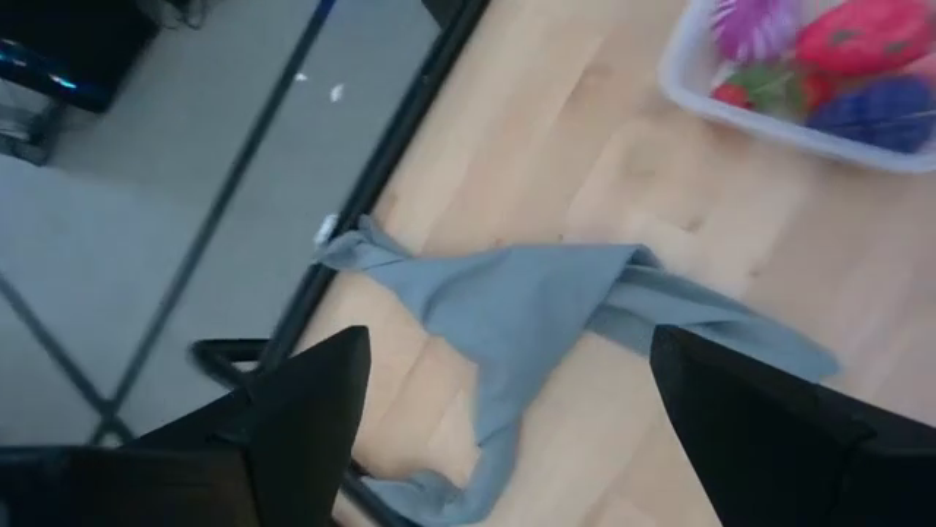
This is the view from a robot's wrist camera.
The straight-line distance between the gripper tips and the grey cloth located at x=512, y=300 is 9 inches.
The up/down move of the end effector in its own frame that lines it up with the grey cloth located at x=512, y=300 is 3 inches down.
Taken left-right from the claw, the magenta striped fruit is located 7 inches to the right.
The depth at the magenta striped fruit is 12 inches.
